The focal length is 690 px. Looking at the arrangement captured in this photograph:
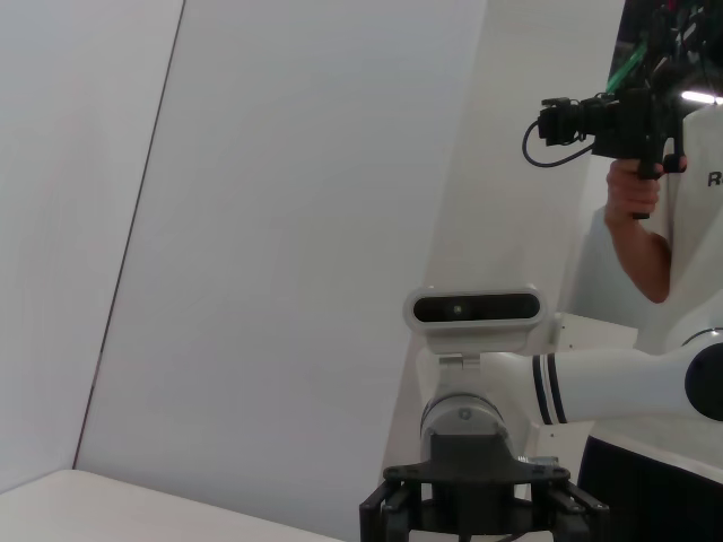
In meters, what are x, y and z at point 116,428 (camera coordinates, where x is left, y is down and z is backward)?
(0.290, 0.189, -0.849)

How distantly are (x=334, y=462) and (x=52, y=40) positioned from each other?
1.813ft

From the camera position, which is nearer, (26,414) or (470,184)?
(26,414)

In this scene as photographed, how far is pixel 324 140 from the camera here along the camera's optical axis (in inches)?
34.33

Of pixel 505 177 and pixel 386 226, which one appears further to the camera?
pixel 505 177

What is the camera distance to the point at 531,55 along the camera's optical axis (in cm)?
176.0

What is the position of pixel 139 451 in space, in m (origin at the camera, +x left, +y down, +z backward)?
(0.262, 0.216, -0.846)

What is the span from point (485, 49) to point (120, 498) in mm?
1416

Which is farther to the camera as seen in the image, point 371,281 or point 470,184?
point 470,184

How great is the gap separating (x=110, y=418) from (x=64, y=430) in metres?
0.054

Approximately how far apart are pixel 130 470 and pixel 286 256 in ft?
1.056

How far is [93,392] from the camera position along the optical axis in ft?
2.797

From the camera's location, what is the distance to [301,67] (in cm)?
88.0

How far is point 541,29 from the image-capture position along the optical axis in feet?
5.777

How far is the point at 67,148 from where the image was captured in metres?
0.702

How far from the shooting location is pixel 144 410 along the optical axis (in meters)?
0.849

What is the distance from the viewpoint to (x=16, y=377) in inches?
27.54

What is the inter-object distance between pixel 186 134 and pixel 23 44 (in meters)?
0.278

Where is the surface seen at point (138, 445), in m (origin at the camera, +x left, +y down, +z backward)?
(0.263, 0.210, -0.847)

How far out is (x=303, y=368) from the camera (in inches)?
33.46

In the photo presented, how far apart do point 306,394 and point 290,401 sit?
0.069ft
